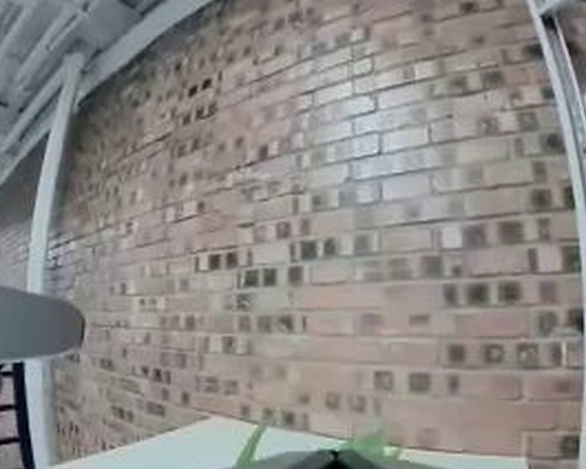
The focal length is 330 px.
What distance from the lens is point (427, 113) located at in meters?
0.725

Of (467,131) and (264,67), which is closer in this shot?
(467,131)

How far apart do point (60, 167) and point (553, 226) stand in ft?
7.782

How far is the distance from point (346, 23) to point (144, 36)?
4.138 feet

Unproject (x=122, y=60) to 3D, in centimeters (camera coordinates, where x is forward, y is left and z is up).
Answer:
(172.8, 95.0, 96.9)

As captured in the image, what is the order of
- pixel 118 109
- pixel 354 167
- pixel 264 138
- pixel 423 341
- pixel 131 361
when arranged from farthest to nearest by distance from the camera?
pixel 118 109
pixel 131 361
pixel 264 138
pixel 354 167
pixel 423 341

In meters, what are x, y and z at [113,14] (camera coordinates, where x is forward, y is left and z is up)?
(1.890, 1.151, 1.404)

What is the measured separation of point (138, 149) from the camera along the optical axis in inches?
54.56

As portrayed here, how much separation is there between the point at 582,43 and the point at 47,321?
3.228 feet

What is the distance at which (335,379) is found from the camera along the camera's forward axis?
71.4 cm

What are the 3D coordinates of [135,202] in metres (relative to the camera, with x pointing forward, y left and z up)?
(1.312, 0.626, 0.136)

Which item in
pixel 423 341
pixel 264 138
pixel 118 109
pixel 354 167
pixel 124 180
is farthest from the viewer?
pixel 118 109

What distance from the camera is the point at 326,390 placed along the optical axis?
2.360ft

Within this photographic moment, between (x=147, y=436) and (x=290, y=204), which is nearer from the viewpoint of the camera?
(x=290, y=204)

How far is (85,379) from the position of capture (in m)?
1.367

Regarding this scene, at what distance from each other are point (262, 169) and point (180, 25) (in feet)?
3.385

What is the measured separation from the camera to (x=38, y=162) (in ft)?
7.502

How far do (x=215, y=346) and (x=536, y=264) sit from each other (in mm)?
844

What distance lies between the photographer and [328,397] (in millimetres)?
713

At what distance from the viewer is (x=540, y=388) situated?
47.9 centimetres

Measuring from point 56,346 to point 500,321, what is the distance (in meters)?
0.667

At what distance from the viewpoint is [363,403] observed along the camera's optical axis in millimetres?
664

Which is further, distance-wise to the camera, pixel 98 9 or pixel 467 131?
pixel 98 9
